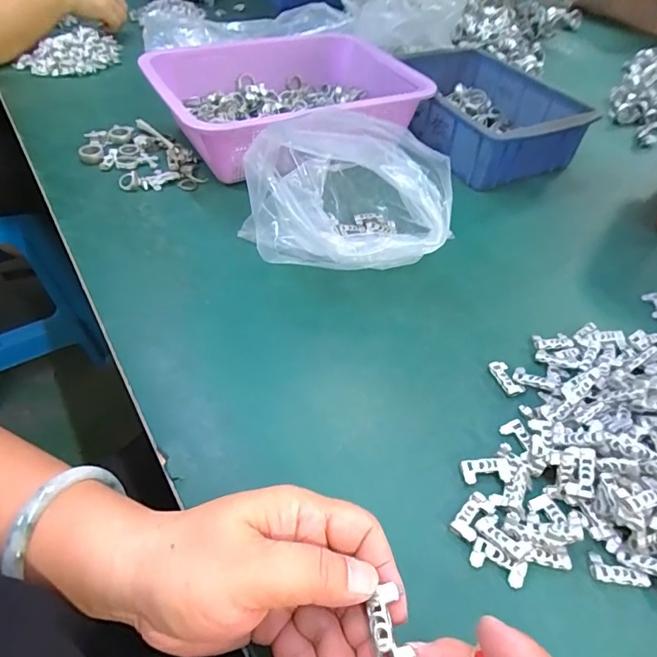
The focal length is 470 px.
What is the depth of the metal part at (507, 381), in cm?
36.5
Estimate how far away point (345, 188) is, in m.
0.370
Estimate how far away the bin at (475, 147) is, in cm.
63.1
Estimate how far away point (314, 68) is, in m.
0.534
